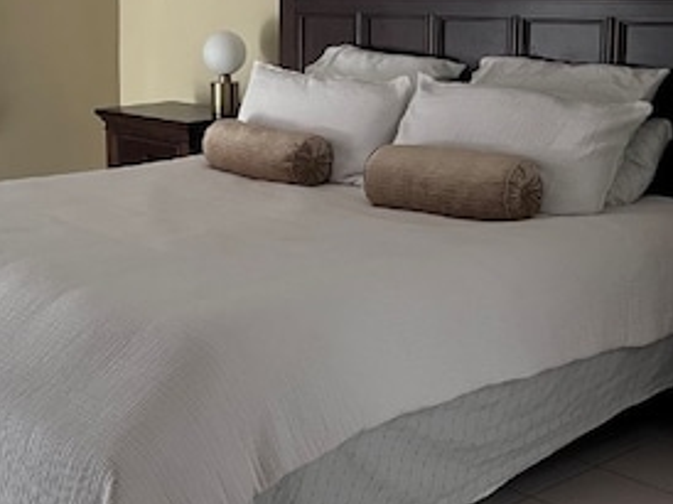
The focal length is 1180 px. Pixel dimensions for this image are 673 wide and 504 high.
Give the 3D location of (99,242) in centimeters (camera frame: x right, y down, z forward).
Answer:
(-60, -2, 298)

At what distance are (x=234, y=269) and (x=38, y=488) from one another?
718 millimetres

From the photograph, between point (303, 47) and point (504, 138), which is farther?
point (303, 47)

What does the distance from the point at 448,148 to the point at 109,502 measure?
1.72 meters

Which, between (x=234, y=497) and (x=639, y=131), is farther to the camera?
(x=639, y=131)

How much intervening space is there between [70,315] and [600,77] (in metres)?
1.99

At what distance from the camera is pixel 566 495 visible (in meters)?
3.18

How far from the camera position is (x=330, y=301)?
2591 millimetres

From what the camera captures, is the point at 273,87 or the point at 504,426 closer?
the point at 504,426

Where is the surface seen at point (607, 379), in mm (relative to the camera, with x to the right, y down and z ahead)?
(706, 331, 3272)

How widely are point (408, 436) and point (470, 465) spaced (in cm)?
26

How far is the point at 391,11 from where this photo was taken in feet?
14.5

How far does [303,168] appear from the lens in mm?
3800

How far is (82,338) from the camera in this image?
2423 mm

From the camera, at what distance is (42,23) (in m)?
5.58

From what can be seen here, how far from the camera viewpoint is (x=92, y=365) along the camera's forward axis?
2352 millimetres

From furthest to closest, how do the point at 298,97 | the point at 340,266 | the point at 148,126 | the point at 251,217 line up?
the point at 148,126 → the point at 298,97 → the point at 251,217 → the point at 340,266

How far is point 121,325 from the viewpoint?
2418 millimetres

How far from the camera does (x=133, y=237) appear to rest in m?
3.05

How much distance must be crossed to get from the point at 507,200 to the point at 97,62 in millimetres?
3164

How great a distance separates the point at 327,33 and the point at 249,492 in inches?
106

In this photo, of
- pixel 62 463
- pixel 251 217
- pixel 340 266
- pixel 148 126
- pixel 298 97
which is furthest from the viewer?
pixel 148 126

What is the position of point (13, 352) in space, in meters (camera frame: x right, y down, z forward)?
(-0.68, 0.22, 2.47)
